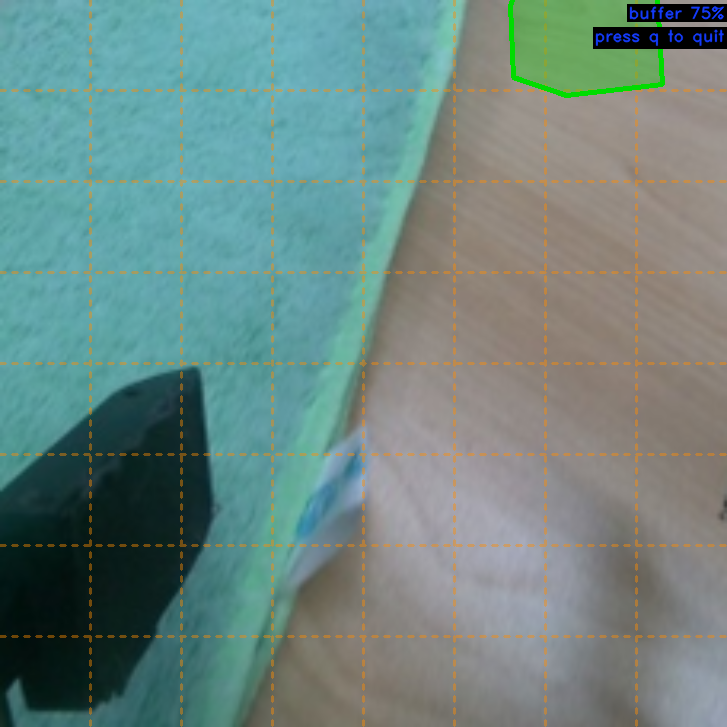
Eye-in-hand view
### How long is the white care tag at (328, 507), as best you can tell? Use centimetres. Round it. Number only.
3

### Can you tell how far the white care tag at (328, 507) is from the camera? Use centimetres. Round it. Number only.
12

